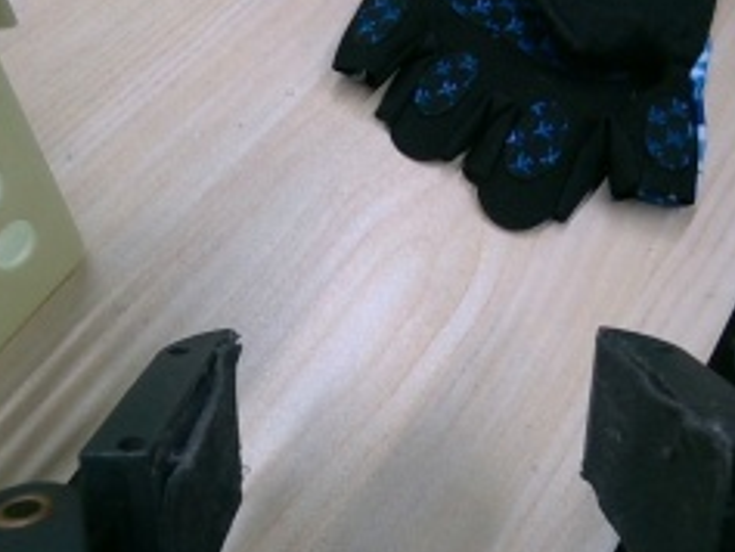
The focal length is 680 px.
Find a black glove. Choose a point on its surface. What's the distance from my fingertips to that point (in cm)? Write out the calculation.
Where the fingertips would meet: at (420, 373), depth ≈ 11.4 cm
Black glove: at (534, 75), depth ≈ 15.9 cm
Ahead = object depth − fingertip depth = 15.9 − 11.4 = 4.5 cm
Right of the fingertips ≈ 3.1 cm
Down from the fingertips ≈ -6.8 cm
Straight-line distance = √(ahead² + right² + down²) = √(4.5² + 3.1² + (-6.8)²) = 8.7 cm
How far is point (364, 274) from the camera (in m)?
0.144
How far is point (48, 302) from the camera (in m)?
0.136
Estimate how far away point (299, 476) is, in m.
0.124
